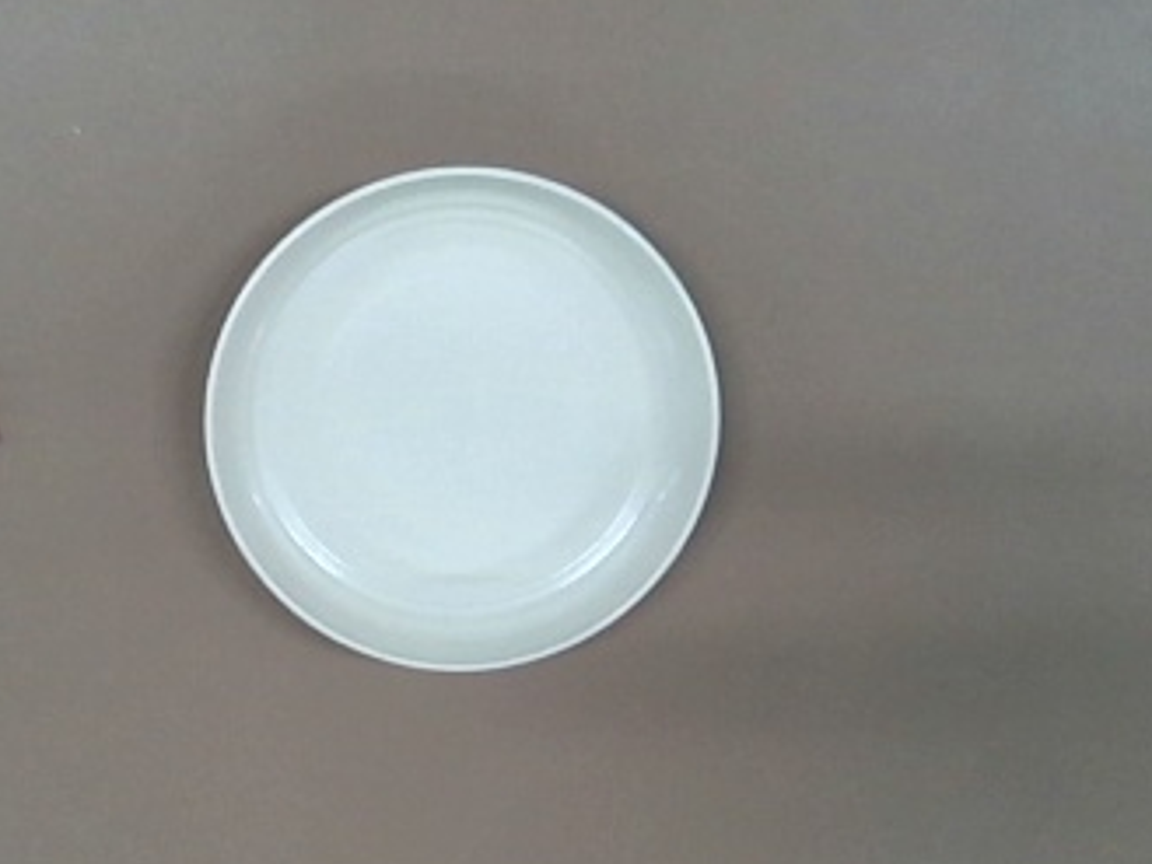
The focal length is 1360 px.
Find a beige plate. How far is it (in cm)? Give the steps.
Position in the image: (460, 414)
Edges: (201, 419), (723, 419)
Size in pixels = 723 - 201 = 522 px
True size ≈ 20.1 cm
Distance = focal length × true size / size in pixels = 1360 × 20.1 / 522 = 52.4 cm
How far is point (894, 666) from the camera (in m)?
0.574
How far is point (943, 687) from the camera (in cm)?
57.6
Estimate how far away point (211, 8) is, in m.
0.506
